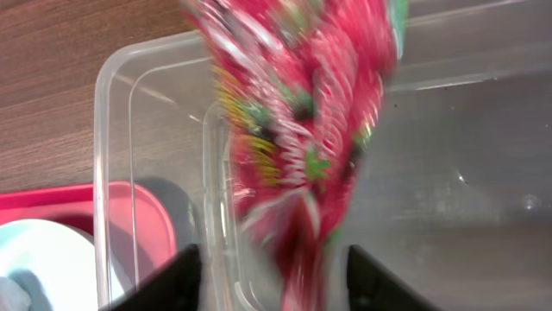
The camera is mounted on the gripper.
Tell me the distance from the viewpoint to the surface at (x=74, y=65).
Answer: about 25.0 cm
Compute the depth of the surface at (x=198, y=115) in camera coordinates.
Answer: about 22.3 cm
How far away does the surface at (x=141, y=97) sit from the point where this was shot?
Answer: about 23.4 cm
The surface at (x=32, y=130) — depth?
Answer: about 25.5 cm
